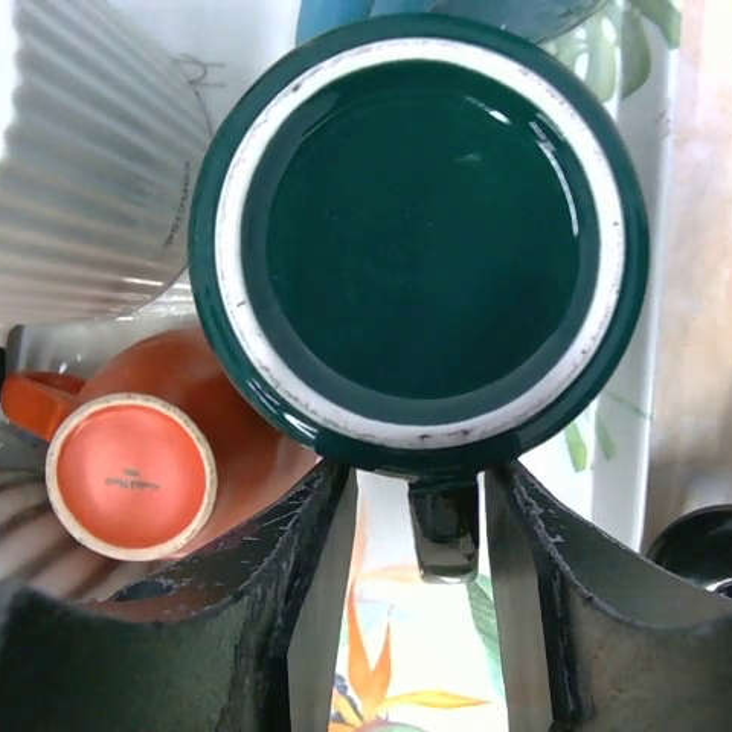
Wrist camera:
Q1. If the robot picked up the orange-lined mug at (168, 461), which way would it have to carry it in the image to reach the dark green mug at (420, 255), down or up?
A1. up

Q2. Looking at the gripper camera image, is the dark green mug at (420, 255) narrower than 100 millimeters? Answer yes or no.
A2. yes

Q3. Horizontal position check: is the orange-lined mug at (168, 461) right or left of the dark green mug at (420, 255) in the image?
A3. left

